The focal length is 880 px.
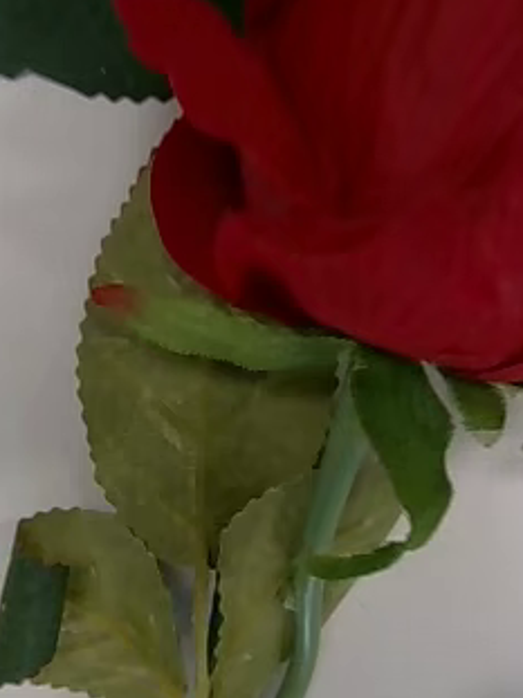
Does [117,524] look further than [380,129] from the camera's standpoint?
Yes

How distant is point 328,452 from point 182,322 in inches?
1.26

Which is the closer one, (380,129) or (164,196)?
(380,129)

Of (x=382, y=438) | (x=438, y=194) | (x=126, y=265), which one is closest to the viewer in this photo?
(x=438, y=194)

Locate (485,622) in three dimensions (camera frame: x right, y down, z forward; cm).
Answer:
(4.0, 5.0, 16.4)

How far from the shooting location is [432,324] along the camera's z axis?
10.2 cm

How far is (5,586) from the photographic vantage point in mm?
134

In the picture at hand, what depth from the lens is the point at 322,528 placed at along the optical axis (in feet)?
0.455

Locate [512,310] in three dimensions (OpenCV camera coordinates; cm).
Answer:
(2.8, -0.4, 10.2)

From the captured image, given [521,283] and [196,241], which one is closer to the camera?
[521,283]

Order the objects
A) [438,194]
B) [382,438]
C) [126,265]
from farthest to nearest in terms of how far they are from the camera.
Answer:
1. [126,265]
2. [382,438]
3. [438,194]

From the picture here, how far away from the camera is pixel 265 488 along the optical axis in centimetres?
14.5

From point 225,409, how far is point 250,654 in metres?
0.040

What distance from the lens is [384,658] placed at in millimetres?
160

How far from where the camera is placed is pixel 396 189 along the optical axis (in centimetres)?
9.2

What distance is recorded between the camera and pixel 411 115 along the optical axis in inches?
3.66

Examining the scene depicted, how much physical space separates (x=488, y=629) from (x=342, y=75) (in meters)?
0.110

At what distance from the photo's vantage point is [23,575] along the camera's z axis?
131 millimetres

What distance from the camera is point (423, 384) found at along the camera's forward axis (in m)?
0.122

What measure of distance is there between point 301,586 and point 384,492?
0.067ft

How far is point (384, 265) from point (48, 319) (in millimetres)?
70

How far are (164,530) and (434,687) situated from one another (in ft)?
0.199

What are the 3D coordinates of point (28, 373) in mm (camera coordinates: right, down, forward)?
(-38, 4, 142)
